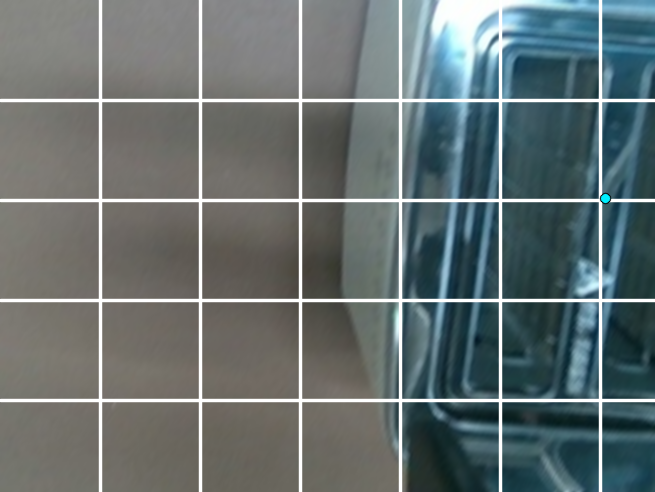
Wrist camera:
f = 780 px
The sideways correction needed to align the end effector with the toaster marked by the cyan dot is 15 centimeters to the right.
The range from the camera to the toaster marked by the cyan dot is 30 centimeters.
